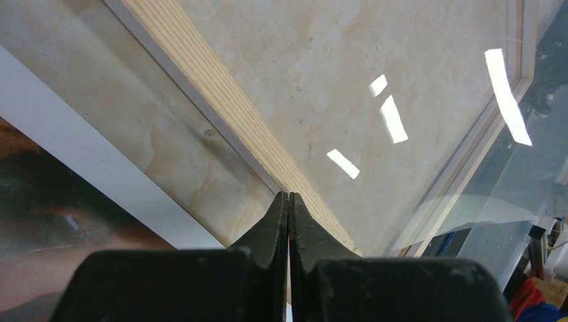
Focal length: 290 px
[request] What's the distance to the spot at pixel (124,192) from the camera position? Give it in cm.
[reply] 12.1 cm.
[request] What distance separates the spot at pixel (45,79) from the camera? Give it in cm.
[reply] Somewhere near 10.0 cm.
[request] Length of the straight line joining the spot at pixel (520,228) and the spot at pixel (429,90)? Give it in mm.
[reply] About 554 mm, straight-line.
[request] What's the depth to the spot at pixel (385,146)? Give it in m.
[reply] It's 0.238 m away.
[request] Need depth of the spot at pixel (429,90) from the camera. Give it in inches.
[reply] 10.0 in, roughly.
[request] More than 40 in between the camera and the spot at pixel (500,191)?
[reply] Nope.
